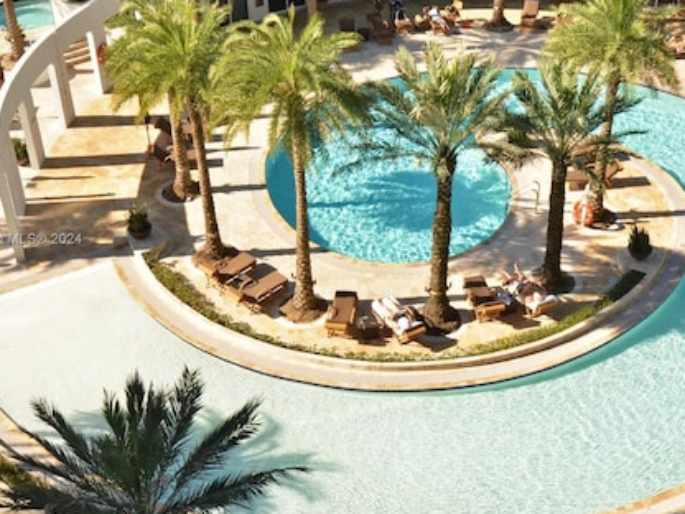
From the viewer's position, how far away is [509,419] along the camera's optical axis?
25.6 m

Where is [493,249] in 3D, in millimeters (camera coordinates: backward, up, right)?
(-31296, 243, 4944)

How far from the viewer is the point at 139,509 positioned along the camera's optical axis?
17700mm

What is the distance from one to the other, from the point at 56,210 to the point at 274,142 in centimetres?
1206

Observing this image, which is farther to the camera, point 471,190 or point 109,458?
point 471,190

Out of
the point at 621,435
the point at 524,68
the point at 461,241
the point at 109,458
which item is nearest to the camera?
the point at 109,458

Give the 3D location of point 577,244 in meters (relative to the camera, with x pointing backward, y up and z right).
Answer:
(-31.47, 0.41, 7.78)

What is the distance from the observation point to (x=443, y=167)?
25.6 m

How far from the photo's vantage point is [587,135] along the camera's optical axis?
27.0 meters

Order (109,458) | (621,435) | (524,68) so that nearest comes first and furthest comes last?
(109,458) → (621,435) → (524,68)

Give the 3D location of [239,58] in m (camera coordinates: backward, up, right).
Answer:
(-25.00, 5.14, -2.66)

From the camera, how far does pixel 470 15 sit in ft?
151

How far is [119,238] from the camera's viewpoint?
106 feet

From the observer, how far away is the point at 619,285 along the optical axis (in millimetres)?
29334

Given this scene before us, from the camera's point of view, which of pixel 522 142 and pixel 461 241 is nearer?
pixel 522 142

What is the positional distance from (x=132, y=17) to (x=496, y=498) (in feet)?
62.9

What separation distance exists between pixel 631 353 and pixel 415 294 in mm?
6672

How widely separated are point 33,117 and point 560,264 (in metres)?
19.1

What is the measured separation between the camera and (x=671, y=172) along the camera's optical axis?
3511 cm

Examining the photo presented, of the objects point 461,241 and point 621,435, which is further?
point 461,241

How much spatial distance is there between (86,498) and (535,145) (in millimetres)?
15354

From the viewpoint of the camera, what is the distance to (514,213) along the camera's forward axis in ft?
108

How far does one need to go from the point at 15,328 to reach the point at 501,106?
619 inches
